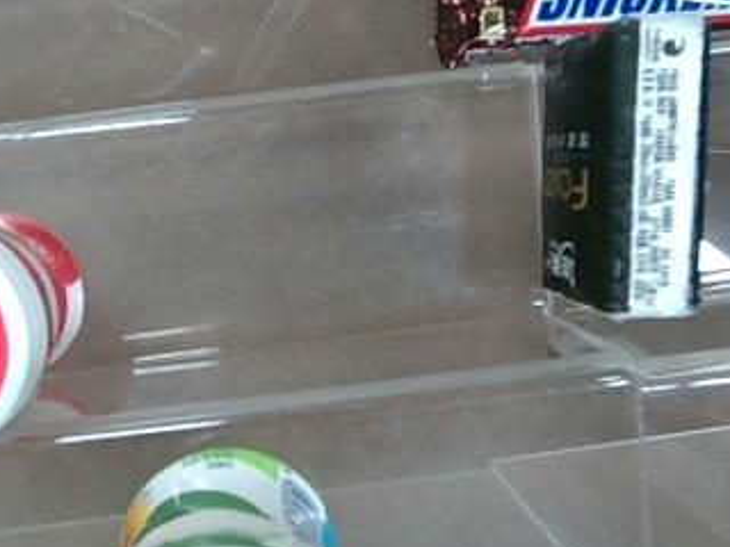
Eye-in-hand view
the spot at 327,415 depth estimate (cm) = 21.6
measured depth of the spot at 379,429 (cm) = 21.9
the spot at 548,242 depth estimate (cm) = 26.6
the spot at 598,299 range from camera (cm) = 23.7
the spot at 388,254 z distance from camera (cm) = 29.8
the spot at 1,62 depth (cm) = 33.4
real distance the spot at 327,415 to the spot at 548,242 (cm) = 9.1
the spot at 516,267 observed depth (cm) = 29.6
